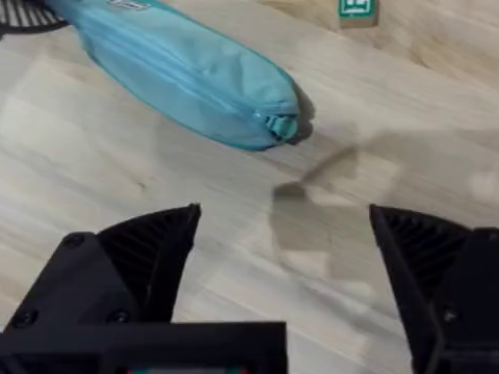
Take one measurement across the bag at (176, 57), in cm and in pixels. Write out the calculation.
Physical span: about 8.4 cm
Edges: (151, 106), (195, 21)
Span in the image = sqrt((195 - 151)^2 + (106 - 21)^2) = 96 px
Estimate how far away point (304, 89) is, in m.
0.36
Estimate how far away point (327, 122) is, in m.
0.36
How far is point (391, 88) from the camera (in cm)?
34.6
